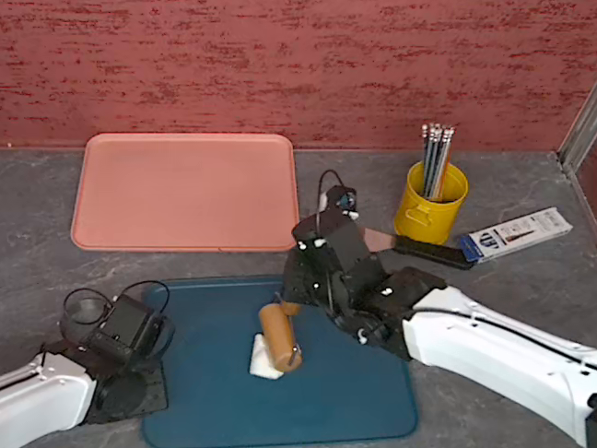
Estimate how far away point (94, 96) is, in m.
1.172
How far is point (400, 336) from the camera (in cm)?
62.1
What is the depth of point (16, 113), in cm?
121.0
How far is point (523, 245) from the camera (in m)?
1.097
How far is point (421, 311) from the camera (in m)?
0.609
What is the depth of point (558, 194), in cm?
119.4
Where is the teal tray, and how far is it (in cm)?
(339, 388), 93.4 cm
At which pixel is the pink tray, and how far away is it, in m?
(136, 191), 1.181 m
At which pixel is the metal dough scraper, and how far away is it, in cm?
(411, 247), 108.5 cm
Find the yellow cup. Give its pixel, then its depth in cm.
(419, 218), 104.2 cm
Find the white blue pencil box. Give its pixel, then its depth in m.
(488, 241), 1.095 m
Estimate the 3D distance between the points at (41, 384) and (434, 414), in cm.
57.5
